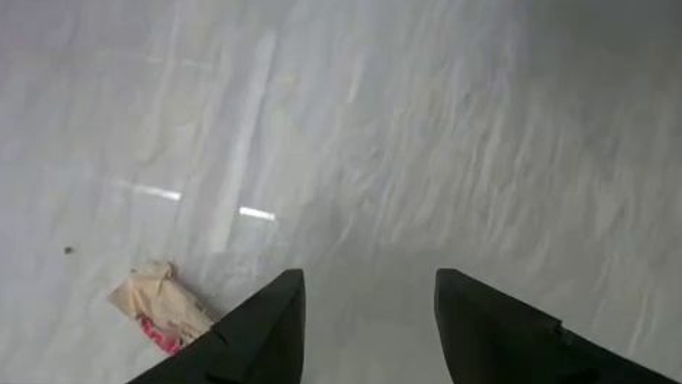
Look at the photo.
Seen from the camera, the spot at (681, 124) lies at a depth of 20.6 centimeters.
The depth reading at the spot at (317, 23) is 20.0 centimeters.
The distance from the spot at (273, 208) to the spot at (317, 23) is 8.0 centimeters.
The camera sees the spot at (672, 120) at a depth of 20.6 centimeters.
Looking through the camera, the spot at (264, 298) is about 8.7 centimeters away.
